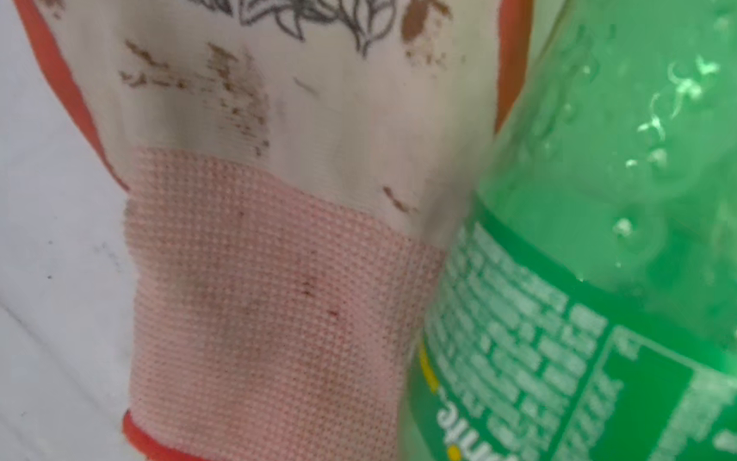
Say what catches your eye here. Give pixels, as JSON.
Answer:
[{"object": "green bottle", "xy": [684, 233]}]

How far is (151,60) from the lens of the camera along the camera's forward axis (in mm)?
124

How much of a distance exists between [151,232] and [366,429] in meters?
0.06

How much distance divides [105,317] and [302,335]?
63mm

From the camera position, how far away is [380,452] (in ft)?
0.41

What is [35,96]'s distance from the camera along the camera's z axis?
154 millimetres

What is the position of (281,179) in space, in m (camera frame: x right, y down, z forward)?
(-0.016, -0.009, 0.122)

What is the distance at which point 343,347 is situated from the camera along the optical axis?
0.411 ft

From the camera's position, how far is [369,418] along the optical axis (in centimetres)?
12.6

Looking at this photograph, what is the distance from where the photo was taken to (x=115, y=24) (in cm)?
12.3

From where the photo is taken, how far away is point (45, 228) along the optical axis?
16.2cm

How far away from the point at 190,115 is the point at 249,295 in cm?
3.5

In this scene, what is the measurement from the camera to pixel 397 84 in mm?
107

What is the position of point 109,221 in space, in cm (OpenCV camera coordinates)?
(-6.0, -0.1, 15.5)
